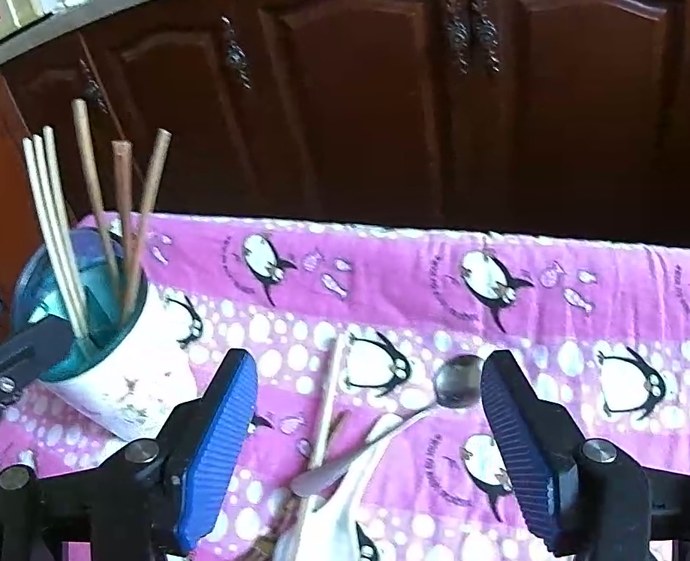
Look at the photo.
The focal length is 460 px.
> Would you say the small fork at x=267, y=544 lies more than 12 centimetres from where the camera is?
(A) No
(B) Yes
(B) Yes
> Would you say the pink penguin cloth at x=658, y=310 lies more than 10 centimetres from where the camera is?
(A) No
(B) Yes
(B) Yes
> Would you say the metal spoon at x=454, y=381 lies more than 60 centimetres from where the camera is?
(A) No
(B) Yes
(A) No
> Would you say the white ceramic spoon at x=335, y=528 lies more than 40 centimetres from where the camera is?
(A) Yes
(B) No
(B) No
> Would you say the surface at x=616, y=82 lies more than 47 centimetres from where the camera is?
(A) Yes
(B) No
(A) Yes
